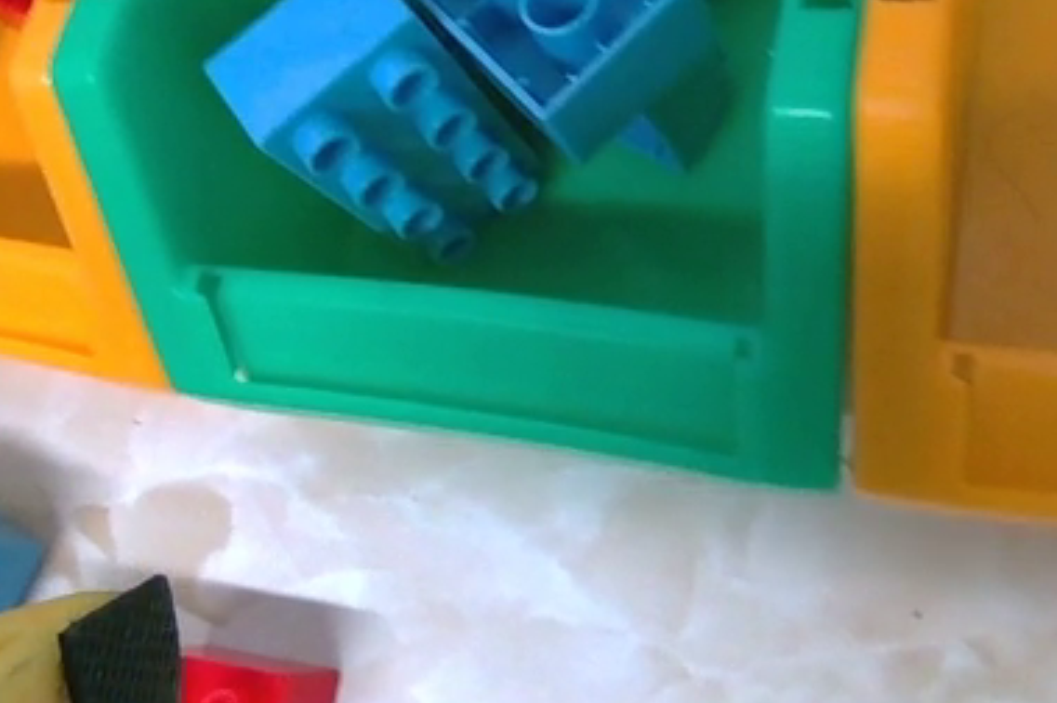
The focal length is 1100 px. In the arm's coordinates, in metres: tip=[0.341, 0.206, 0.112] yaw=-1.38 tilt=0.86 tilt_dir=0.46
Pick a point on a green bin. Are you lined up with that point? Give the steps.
Green bin: at (495, 347)
Going straight down, the gripper lands at: (818, 652)
Offset right in the picture ≈ -0.040 m
Offset up in the picture ≈ 0.044 m
Picture right, in the arm's axes = (cos(yaw), sin(yaw)) = (cos(-1.38), sin(-1.38)) = (0.190, -0.982)
Picture up, in the arm's axes = (-sin(yaw), cos(yaw)) = (0.982, 0.190)
Move = offset right * picture right + offset up * picture up = -0.040 * (0.190, -0.982) + 0.044 * (0.982, 0.190) = (0.036, 0.048) m
Target = tip + move = (0.341, 0.206) + (0.036, 0.048) = (0.377, 0.254) m
Distance to move = sqrt(0.036^2 + 0.048^2) = 0.060 m
Lined up (within 0.02 m)? 0.060 >= 0.02, so no
